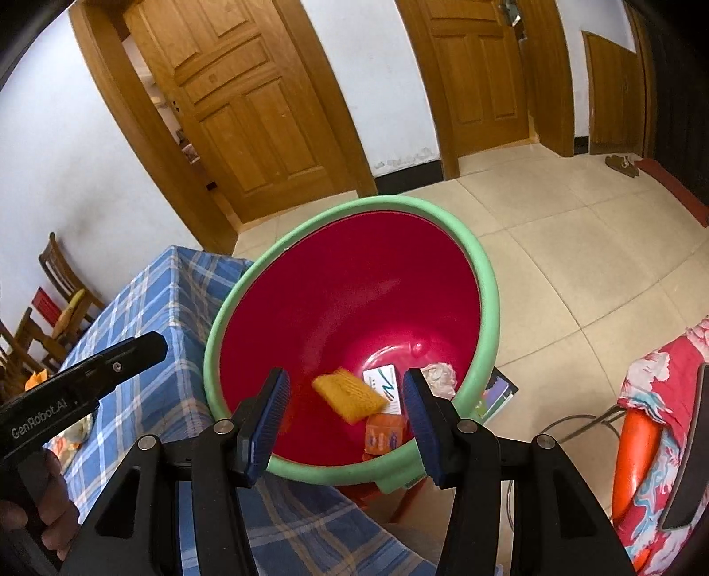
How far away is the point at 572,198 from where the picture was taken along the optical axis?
88.3 centimetres

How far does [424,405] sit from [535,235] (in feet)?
3.445

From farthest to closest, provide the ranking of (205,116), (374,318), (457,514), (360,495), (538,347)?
(205,116) > (538,347) > (374,318) > (360,495) > (457,514)

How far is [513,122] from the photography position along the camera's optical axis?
123.5 centimetres

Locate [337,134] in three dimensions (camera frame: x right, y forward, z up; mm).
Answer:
(-47, 1047, 749)

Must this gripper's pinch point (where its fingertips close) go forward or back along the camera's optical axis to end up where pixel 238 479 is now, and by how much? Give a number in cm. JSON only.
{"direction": "back", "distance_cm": 6.8}

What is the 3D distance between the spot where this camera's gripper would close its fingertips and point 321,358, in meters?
0.256

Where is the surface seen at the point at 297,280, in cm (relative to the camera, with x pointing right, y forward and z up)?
(-5.7, 30.4, 2.5)

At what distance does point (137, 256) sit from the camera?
1287mm

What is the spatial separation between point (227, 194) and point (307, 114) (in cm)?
71.2

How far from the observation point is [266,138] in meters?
1.219

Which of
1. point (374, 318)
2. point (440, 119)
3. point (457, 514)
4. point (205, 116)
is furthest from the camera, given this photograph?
point (205, 116)

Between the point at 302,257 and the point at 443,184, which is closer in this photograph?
the point at 302,257

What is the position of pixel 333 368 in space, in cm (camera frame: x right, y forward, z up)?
(-2.2, 39.7, -9.6)

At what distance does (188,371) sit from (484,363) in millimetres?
217

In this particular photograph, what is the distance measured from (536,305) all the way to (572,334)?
0.146 meters

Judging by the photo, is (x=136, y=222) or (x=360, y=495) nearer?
(x=360, y=495)

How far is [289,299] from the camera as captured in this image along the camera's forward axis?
0.308 meters

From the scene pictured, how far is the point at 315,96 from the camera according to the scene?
1.032 metres

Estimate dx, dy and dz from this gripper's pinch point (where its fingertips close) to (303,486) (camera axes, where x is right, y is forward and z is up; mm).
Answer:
(-40, 66, -121)

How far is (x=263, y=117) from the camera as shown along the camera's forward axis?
3.692 ft

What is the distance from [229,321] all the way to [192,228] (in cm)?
129.9

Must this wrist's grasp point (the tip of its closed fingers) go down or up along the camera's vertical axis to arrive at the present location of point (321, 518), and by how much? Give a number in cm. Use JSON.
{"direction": "down", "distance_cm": 13.0}

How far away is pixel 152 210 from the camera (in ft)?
3.653

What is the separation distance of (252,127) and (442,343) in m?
1.418

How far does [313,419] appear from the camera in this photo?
0.319 m

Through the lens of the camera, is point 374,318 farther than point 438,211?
Yes
